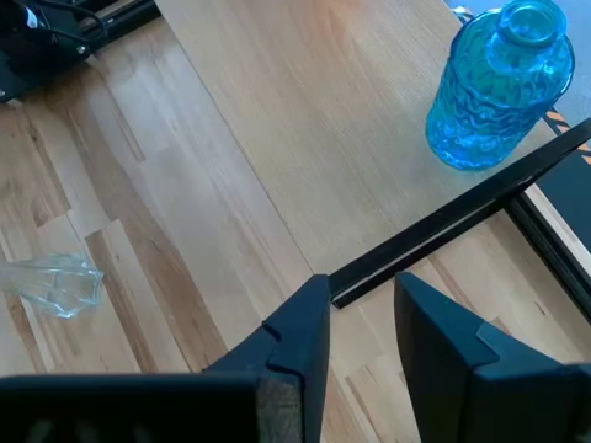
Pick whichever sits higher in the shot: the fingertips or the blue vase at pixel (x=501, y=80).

The blue vase at pixel (x=501, y=80) is higher in the shot.

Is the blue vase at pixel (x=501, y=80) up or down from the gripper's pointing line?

In the gripper's frame, the vertical direction toward the blue vase at pixel (x=501, y=80) is up.

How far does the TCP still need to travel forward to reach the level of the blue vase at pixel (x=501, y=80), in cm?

It's 11.1 centimeters.

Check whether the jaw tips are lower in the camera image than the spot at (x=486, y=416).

No.

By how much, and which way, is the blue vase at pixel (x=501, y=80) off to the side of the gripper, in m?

For the blue vase at pixel (x=501, y=80): 0.076 meters to the right.

